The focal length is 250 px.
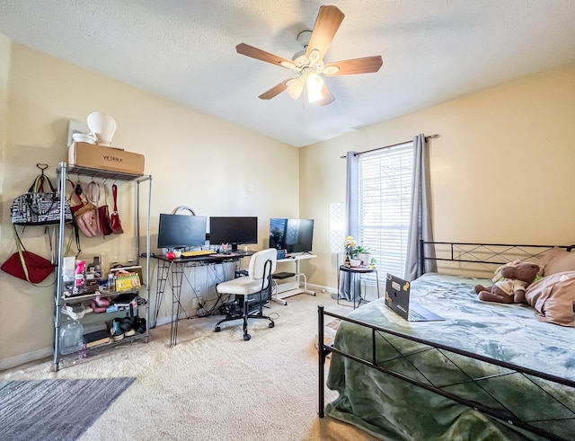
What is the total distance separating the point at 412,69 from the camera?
2486 millimetres

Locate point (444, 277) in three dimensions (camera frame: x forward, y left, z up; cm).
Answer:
(275, -176, -64)

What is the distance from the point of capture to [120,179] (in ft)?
8.74

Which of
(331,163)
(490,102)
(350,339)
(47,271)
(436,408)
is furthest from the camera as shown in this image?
(331,163)

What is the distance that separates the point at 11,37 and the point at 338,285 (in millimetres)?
4450

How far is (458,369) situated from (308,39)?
246cm

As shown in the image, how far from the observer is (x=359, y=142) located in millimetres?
4059

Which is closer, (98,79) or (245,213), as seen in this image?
(98,79)

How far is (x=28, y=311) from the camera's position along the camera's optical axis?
2184 mm

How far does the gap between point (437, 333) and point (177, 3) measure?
2734mm

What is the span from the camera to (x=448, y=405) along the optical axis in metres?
1.08

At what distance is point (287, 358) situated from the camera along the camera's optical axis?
87.2 inches

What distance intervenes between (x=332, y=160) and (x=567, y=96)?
9.17 ft

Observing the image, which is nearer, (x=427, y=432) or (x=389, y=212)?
(x=427, y=432)

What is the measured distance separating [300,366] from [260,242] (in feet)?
7.67

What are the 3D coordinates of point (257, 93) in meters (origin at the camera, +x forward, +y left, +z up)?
(2.96, 0.36, 1.53)

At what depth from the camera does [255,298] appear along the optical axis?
343 cm

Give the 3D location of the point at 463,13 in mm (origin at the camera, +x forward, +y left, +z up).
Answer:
(1827, -1309, 1547)

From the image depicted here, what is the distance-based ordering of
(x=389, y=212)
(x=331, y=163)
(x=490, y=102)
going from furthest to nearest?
(x=331, y=163)
(x=389, y=212)
(x=490, y=102)

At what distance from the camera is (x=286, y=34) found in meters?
2.03

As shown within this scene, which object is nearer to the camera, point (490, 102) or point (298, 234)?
point (490, 102)

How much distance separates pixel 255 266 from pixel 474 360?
6.57 ft

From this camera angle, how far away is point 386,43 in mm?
2139
